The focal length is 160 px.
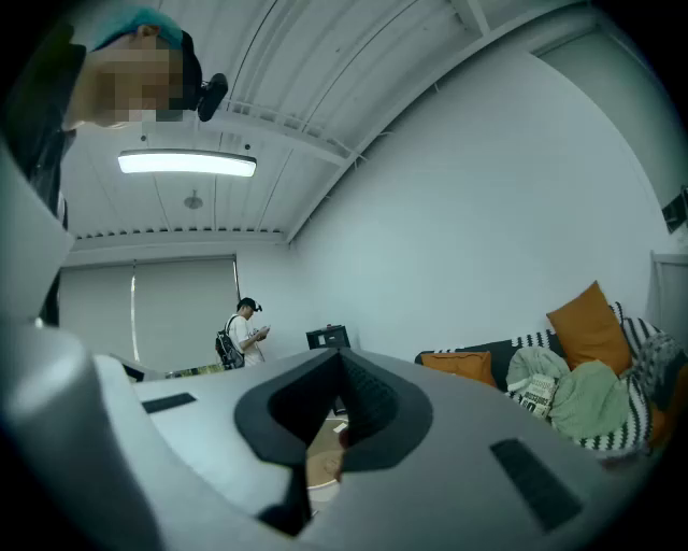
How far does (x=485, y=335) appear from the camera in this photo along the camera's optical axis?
880 millimetres

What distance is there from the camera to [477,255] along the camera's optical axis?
3.047 feet

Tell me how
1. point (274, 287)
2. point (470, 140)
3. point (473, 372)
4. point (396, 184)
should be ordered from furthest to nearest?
point (274, 287) > point (396, 184) > point (470, 140) > point (473, 372)

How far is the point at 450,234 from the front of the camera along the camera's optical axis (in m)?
1.06

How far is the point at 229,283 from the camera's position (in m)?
2.35

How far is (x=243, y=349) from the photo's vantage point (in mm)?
1348

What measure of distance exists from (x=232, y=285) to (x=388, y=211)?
8.422 feet

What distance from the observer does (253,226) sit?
2.49 meters

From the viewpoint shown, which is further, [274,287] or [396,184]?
[274,287]

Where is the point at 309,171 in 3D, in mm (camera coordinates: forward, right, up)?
(1817, -420, 1203)

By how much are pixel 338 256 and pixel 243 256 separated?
166.3cm

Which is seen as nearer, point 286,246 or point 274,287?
point 274,287

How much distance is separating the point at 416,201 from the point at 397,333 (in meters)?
1.21

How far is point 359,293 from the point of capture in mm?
1811

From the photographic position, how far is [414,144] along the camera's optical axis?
3.877ft

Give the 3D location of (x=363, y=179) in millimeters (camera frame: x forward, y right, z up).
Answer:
(1663, 232, 995)

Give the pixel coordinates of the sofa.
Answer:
(639,407)

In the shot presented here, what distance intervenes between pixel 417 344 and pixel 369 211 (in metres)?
1.38
